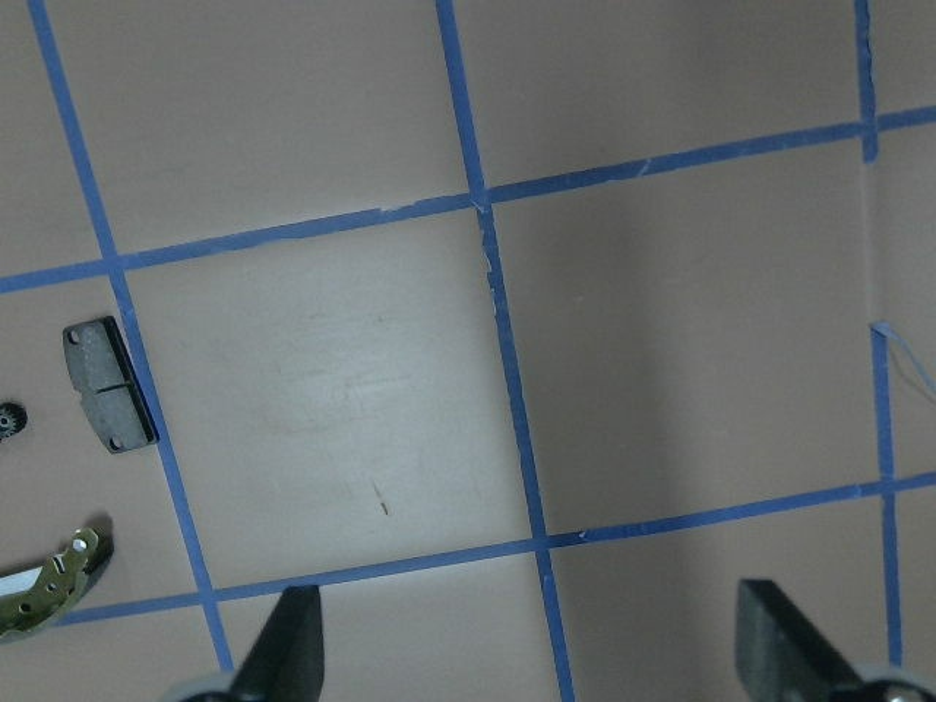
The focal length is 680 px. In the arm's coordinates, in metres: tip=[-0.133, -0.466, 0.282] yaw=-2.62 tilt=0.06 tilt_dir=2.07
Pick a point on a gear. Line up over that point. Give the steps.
Gear: pixel (10, 413)
Spot straight below the gripper: (494, 364)
Error right in the picture ≈ -0.322 m
Error up in the picture ≈ -0.026 m
Picture right, in the arm's axes = (cos(yaw), sin(yaw)) = (cos(-2.62), sin(-2.62)) = (-0.867, -0.498)
Picture up, in the arm's axes = (-sin(yaw), cos(yaw)) = (0.498, -0.867)
Move = error right × picture right + error up × picture up = -0.322 × (-0.867, -0.498) + (-0.026) × (0.498, -0.867) = (0.266, 0.183) m
New position = tip + move = (-0.133, -0.466) + (0.266, 0.183) = (0.133, -0.283) m
Length of the move = √(0.266² + 0.183²) = 0.323 m
Lined up to begin with (within 0.02 m)? 0.323 ≥ 0.02, so no
